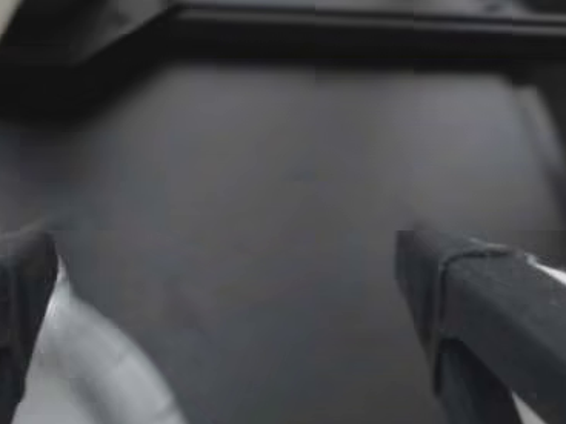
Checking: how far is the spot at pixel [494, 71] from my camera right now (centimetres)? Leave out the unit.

59.8

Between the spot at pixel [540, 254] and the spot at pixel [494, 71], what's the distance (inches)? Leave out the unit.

5.4

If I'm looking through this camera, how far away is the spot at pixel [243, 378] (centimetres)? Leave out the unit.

43.5

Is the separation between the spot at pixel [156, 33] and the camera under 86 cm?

yep

